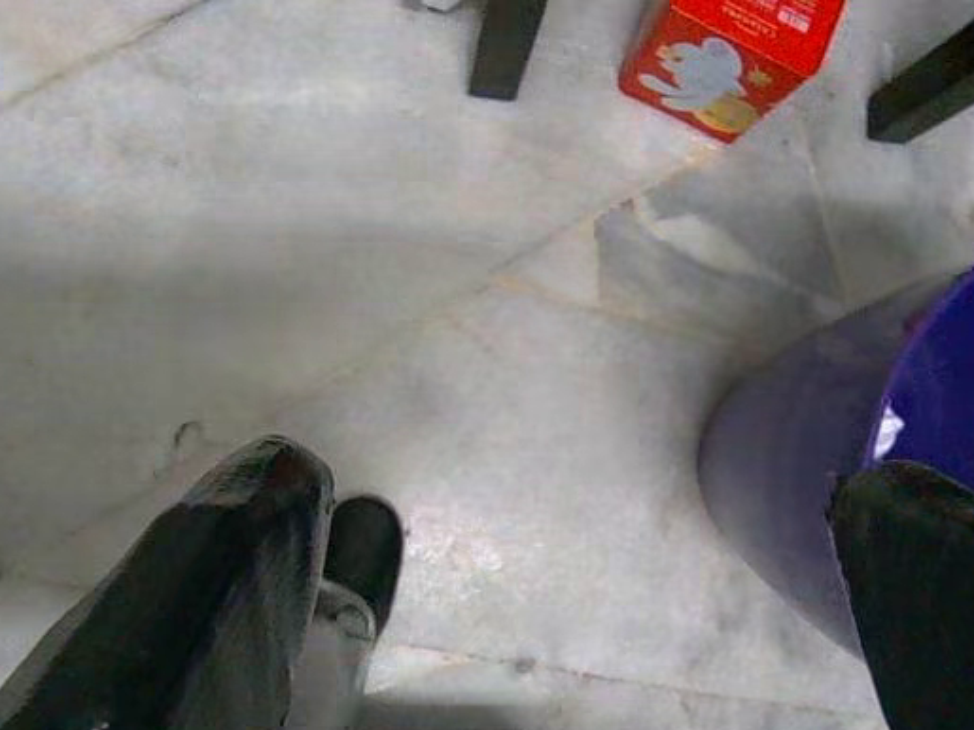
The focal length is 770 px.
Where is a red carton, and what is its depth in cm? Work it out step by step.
Location: (713, 65)
Edge pixels: (623, 70), (816, 70)
Span in the image = 816 − 623 = 193 px
Real span ≈ 14.0 cm
Depth = focal length × real span ÷ span in the image = 770 × 14.0 ÷ 193 = 55.9 cm
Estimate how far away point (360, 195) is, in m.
0.597
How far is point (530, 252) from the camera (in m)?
0.624
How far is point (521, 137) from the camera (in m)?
0.618
